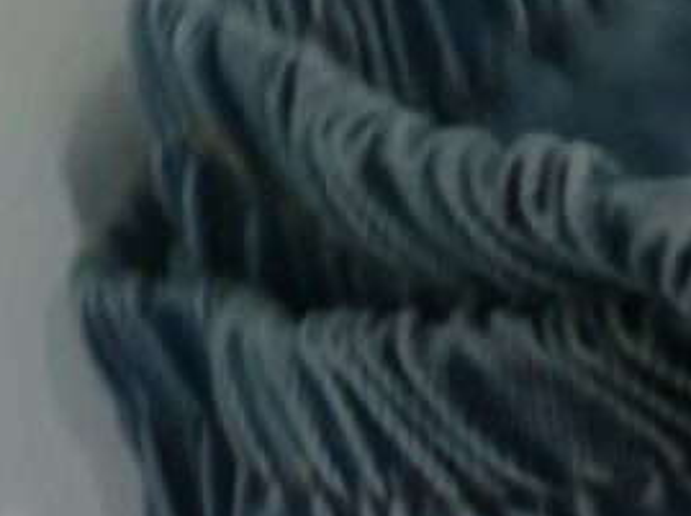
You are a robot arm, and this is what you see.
Along the viewing direction, how far away is the point at <34, 127>?
Options: 5.4 inches | 8.5 inches | 2.2 inches | 3.5 inches
-> 8.5 inches
Tell me the distance between the camera and the point at <44, 437>.
Options: 8.7 inches | 4.1 inches
-> 8.7 inches
Distance of the point at <124, 109> from the lens?
Options: 4.7 inches | 16.2 inches | 8.7 inches
-> 8.7 inches
If I'm looking through this camera, how far away is the point at <80, 175>?
Options: 5.0 inches | 2.8 inches | 8.7 inches | 1.6 inches
-> 8.7 inches
The point at <29, 512>: less than 5 inches from camera?
Options: Yes | No
-> No
The point at <21, 170> is how far from the camera?
Options: 8.5 inches | 4.3 inches | 2.1 inches
-> 8.5 inches
